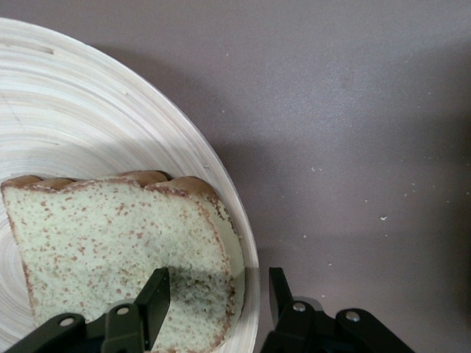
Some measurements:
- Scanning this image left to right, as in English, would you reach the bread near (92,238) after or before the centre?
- Before
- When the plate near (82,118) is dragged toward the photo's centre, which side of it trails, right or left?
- Left
